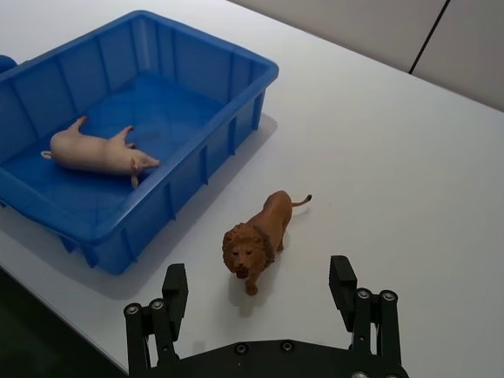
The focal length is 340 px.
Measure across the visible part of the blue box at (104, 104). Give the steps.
Actual size ≈ 18.3 cm
Endpoints: (47, 53), (197, 189)
Size in pixels = sqrt((197 - 47)^2 + (189 - 53)^2) = 202 px
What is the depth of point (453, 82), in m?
0.48
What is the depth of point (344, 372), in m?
0.10
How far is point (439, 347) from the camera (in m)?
0.25
